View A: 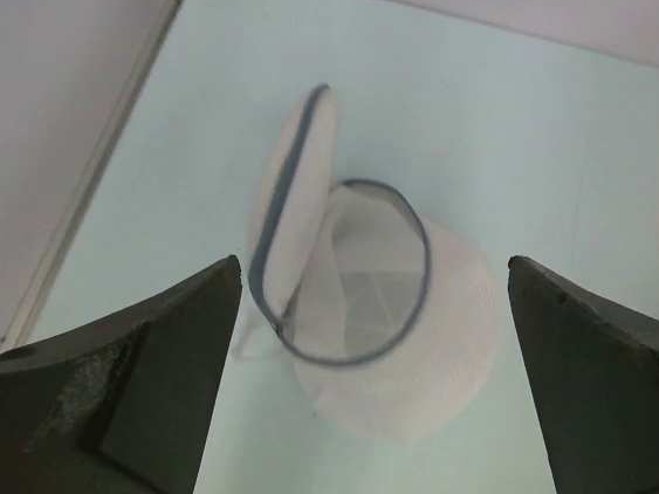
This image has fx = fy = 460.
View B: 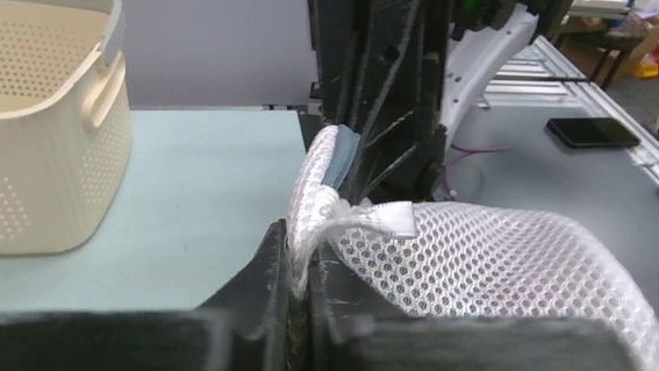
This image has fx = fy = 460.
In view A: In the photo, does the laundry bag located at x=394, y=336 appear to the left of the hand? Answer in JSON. {"result": false}
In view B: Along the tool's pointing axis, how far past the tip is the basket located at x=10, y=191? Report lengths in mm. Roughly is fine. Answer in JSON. {"result_mm": 174}
